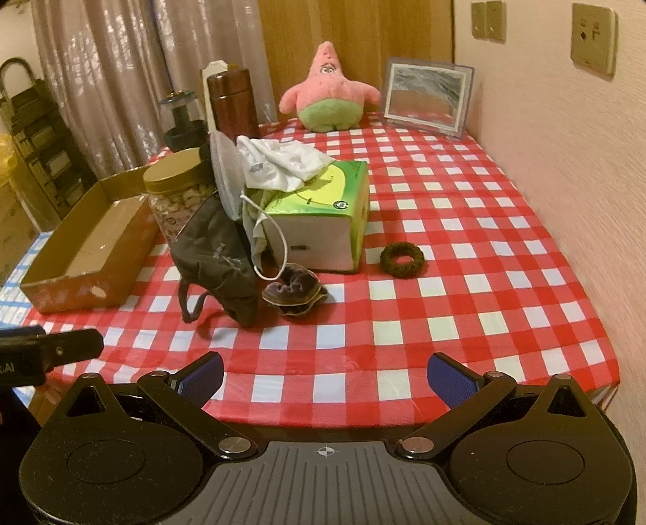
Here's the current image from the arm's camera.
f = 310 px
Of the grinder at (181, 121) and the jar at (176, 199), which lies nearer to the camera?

In this photo, of the grinder at (181, 121) and the jar at (176, 199), the one closer to the camera is the jar.

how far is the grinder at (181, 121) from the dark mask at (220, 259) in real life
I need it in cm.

Going straight from the dark mask at (220, 259) to the grinder at (181, 121) covers 63 cm.

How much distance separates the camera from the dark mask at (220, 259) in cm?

The z-distance from the camera to the dark mask at (220, 259) is 30 cm.

